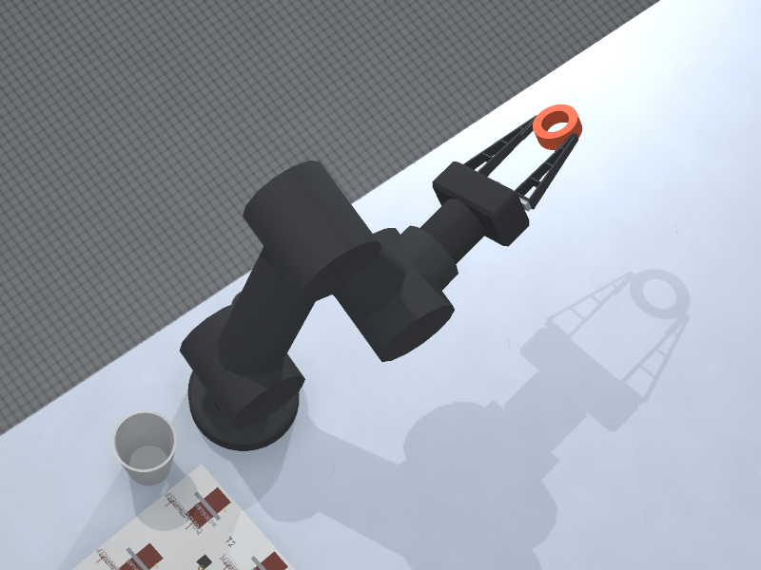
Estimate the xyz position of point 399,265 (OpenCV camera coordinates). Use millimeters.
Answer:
(20, -21, 2307)

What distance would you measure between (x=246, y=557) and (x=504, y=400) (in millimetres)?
360

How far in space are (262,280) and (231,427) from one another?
0.308 meters

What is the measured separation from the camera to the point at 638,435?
2578 millimetres

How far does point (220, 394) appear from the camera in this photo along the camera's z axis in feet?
7.942

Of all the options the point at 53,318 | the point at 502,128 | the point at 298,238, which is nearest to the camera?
the point at 298,238

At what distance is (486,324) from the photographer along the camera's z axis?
2.621 meters

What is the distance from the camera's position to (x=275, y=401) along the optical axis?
245.6 cm

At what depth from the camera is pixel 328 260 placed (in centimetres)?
216.8

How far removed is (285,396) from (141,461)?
0.661 ft

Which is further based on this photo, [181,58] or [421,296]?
[181,58]

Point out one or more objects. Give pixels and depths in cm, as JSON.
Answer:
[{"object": "cup", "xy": [145, 446], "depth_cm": 254.4}]

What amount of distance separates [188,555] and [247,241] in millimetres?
925

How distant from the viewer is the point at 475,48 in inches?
136.78

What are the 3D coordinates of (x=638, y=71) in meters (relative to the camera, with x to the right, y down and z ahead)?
(0.326, -0.270, 2.754)

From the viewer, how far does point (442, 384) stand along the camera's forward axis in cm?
259.1

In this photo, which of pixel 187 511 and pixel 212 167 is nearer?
pixel 187 511

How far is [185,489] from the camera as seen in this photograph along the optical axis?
2.520m
